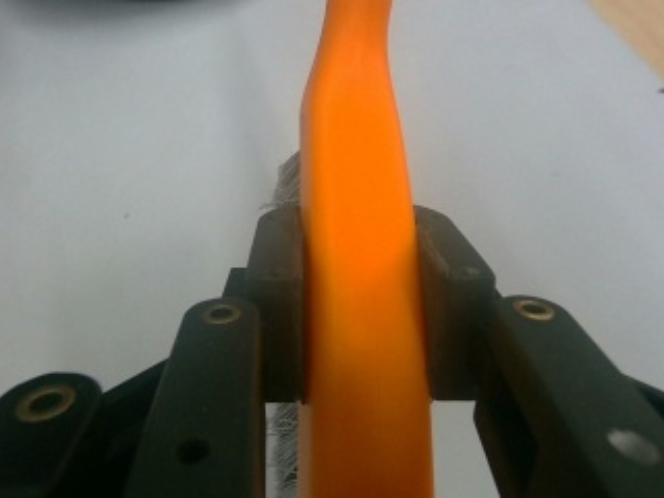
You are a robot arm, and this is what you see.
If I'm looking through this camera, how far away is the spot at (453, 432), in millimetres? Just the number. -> 172
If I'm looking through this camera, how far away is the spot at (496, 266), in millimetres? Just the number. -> 202
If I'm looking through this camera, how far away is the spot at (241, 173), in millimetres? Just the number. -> 216
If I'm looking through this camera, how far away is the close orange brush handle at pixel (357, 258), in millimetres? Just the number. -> 82
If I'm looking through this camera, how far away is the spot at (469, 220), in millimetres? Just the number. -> 211
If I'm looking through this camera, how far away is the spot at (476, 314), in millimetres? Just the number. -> 76
